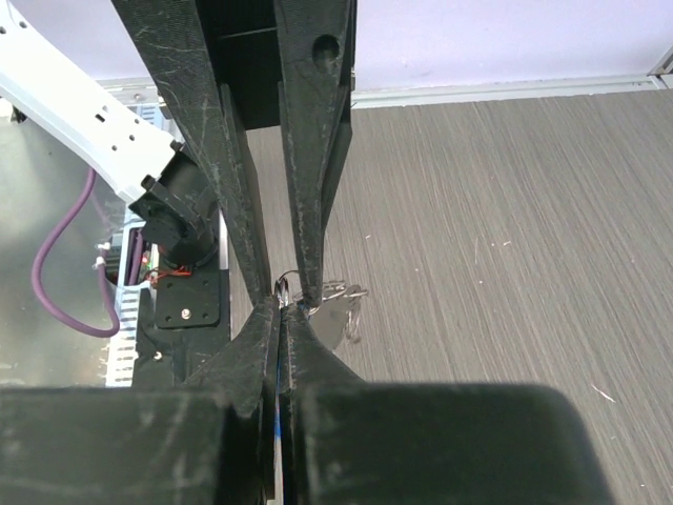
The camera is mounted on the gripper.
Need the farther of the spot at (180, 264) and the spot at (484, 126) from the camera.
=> spot at (484, 126)
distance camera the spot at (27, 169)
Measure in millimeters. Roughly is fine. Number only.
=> 568
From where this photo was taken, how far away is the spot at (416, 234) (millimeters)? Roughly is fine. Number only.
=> 566
